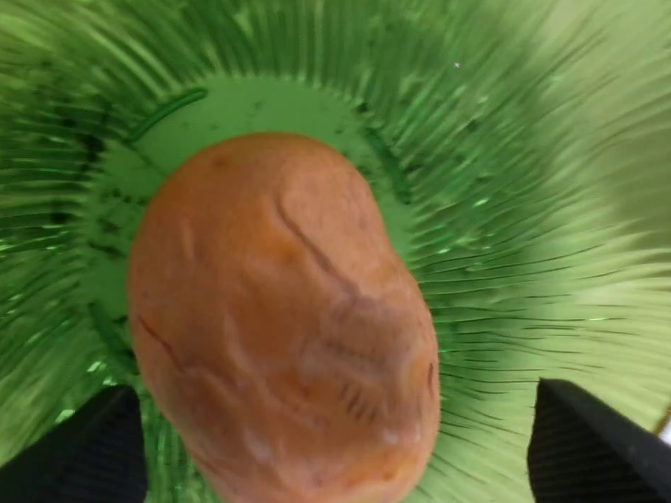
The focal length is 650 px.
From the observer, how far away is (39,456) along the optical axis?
0.09m

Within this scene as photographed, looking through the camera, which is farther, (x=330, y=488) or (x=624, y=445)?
(x=330, y=488)

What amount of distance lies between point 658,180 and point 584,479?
10.0 centimetres

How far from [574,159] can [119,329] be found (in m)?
0.14

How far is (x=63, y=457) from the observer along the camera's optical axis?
0.09 meters

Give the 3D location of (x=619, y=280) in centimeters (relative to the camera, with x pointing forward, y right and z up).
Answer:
(18.4, 7.9, -0.8)

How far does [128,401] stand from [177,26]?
11.0cm

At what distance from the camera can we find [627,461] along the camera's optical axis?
0.09 meters

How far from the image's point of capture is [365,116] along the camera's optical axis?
18.5cm

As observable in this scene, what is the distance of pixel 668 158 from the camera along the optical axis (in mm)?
167

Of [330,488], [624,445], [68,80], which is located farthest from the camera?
[68,80]

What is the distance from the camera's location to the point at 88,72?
17.8cm

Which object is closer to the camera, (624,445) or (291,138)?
(624,445)

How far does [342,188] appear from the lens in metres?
0.14

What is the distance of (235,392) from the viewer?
0.440 feet

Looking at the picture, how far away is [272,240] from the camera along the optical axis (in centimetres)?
13.5

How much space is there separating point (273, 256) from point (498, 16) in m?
0.09

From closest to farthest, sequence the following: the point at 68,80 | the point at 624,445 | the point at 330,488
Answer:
the point at 624,445 < the point at 330,488 < the point at 68,80

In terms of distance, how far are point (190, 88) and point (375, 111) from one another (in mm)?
53

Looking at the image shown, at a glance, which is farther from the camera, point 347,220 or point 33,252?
point 33,252

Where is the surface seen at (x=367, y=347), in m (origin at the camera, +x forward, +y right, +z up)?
(0.136, 0.007, -0.020)

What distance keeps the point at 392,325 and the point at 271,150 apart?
0.156ft

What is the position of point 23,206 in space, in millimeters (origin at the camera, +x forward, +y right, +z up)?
(183, -89, 13)
